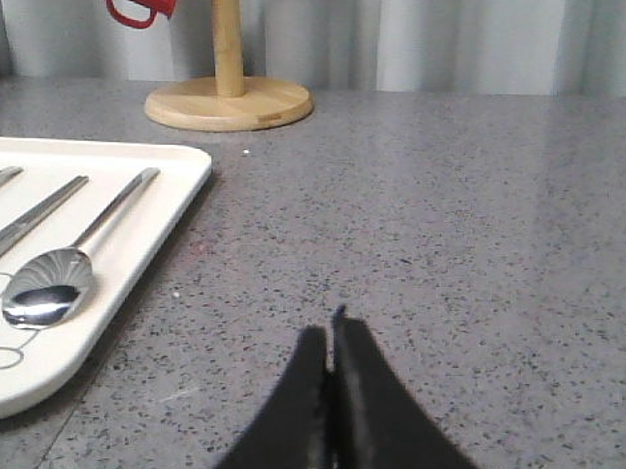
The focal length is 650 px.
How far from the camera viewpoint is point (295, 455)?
2.98 inches

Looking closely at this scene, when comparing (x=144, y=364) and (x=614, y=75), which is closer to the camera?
(x=144, y=364)

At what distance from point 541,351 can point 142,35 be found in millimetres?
539

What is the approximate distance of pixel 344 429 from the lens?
0.290 feet

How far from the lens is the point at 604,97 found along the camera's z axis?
641mm

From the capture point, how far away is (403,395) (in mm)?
89

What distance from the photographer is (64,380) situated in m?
0.246

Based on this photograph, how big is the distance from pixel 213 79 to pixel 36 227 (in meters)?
0.313

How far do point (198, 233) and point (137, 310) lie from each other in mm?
78

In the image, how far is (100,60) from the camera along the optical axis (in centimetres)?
68.9

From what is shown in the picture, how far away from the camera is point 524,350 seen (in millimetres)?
279

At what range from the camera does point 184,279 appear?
32.9 centimetres

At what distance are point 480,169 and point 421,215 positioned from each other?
3.69 inches

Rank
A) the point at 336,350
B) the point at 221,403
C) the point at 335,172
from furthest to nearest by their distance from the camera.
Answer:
the point at 335,172, the point at 221,403, the point at 336,350

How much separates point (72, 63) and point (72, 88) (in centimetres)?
6.1

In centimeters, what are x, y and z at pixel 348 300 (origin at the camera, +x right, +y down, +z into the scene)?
(1.7, 3.1, 31.0)

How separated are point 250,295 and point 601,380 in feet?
0.509

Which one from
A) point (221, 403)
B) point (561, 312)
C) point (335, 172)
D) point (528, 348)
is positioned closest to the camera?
point (221, 403)

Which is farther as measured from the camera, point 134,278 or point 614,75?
point 614,75

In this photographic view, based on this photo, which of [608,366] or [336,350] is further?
[608,366]

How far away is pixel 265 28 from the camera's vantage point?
647 millimetres

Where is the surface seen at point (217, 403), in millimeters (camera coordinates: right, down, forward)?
(-36, 63, 250)

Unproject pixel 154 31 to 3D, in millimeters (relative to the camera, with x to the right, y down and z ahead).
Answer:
(-162, -208, 664)
